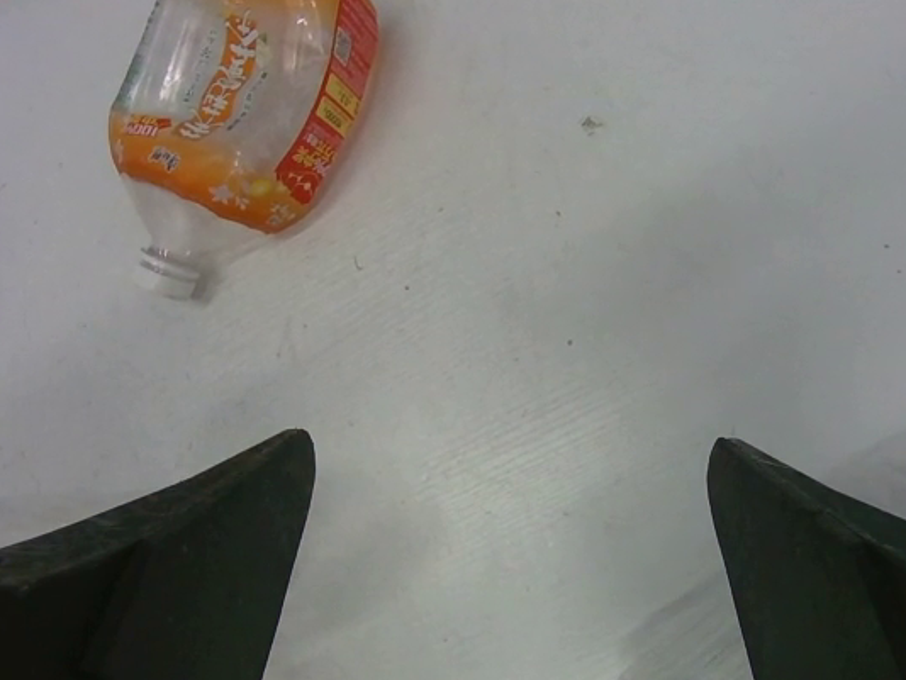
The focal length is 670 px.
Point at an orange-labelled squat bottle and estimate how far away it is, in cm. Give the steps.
Position in the image: (240, 90)
Edge pixels: (125, 76), (334, 163)
Size in pixels = √((334 − 125)² + (163 − 76)²) = 226 px
Actual size ≈ 12.1 cm
Distance = focal length × actual size ÷ size in pixels = 670 × 12.1 ÷ 226 = 35.9 cm
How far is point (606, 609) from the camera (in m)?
0.301
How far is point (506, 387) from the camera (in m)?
0.330
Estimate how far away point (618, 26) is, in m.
0.351
